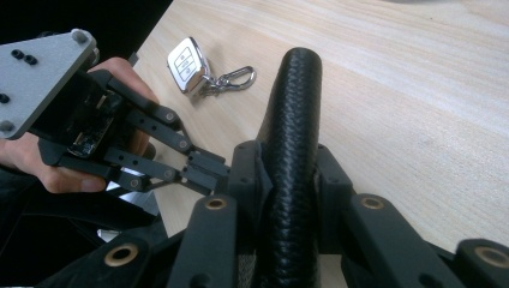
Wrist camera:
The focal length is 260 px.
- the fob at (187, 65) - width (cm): 3.8
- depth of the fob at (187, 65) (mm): 261
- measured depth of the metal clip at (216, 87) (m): 0.255
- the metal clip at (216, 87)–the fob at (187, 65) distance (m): 0.038
